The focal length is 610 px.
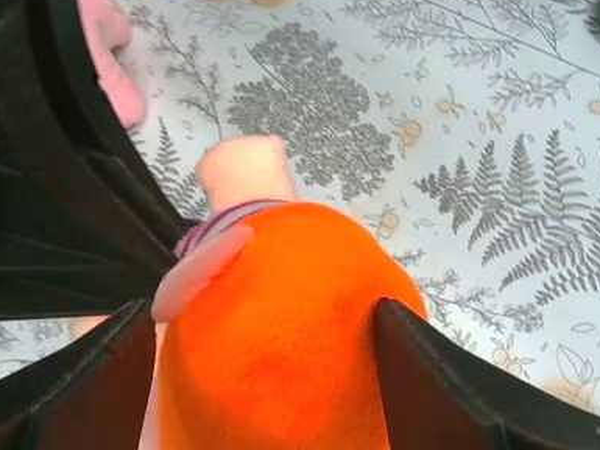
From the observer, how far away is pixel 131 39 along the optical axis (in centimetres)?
44.1

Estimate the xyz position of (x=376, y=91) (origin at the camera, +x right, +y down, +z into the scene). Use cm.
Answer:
(4.9, -8.7, 40.1)

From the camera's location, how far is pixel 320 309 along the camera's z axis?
13.8 cm

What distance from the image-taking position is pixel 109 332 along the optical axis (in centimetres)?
11.5

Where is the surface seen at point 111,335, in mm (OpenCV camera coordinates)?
(-35, 21, 113)

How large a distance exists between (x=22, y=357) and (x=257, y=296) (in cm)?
36.4

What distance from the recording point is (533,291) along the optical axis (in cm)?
37.1

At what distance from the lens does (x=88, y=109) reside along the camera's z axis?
0.534 ft

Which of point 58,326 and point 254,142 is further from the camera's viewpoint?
point 58,326

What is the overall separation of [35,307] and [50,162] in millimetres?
60

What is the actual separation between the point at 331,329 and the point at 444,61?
0.298 metres

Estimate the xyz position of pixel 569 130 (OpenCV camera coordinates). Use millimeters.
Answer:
(162, -57, 375)

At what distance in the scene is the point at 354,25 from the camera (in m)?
0.408

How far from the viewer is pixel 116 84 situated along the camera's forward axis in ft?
1.302

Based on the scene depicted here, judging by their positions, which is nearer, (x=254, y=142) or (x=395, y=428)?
(x=395, y=428)

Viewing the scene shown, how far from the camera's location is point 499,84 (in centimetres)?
38.6

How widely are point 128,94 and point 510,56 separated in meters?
0.247

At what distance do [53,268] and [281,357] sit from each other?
76mm

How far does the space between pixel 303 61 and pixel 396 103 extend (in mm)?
69

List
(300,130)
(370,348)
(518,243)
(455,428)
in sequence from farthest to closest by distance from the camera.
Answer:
(300,130) → (518,243) → (370,348) → (455,428)

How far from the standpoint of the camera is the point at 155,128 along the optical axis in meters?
0.430

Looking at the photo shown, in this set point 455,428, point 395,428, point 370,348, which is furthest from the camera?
point 370,348

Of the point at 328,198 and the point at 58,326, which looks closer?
the point at 328,198
